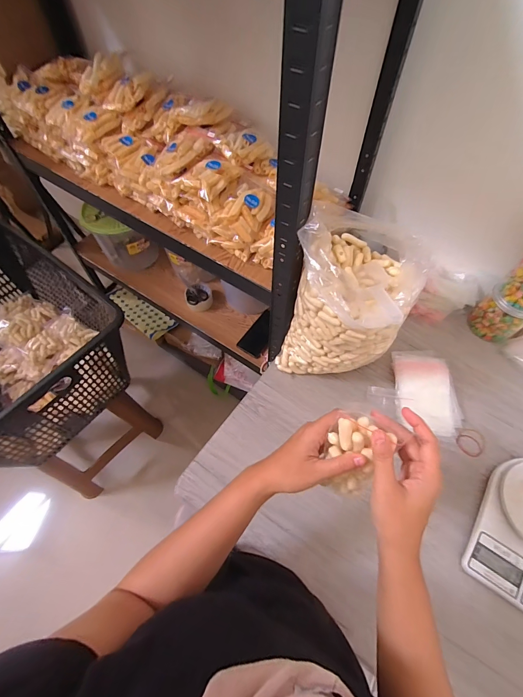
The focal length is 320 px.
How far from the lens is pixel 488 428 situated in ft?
2.02

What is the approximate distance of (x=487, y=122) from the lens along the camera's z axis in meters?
0.54

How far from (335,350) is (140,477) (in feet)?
4.09

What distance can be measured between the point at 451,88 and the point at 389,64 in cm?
10.7

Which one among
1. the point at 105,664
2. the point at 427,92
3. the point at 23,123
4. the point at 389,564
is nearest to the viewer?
the point at 105,664

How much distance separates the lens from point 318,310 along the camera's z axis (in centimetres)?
49.8

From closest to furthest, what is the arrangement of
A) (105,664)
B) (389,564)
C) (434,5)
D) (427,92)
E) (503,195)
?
(105,664), (389,564), (434,5), (427,92), (503,195)

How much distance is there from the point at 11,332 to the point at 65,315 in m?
0.15

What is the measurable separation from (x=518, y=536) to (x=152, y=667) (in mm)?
553

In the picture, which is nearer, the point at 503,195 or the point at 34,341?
the point at 503,195

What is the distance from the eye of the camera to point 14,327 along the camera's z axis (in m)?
0.92

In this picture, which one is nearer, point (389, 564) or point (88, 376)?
point (389, 564)

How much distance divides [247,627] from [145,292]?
3.639 ft

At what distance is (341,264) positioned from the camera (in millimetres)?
538

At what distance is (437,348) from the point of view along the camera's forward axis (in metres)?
0.71

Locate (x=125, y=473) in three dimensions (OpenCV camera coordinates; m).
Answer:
(-0.594, 0.544, 1.418)

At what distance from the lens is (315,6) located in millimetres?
280

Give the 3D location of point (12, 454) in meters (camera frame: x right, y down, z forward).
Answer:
(-0.545, 0.231, 0.709)

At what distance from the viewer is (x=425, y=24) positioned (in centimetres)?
47.3

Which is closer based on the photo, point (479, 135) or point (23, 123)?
point (479, 135)

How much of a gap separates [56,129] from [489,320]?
1.11m

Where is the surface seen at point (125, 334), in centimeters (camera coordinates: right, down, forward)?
(-63.0, -6.5, 150.0)

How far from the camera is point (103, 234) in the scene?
111.6cm
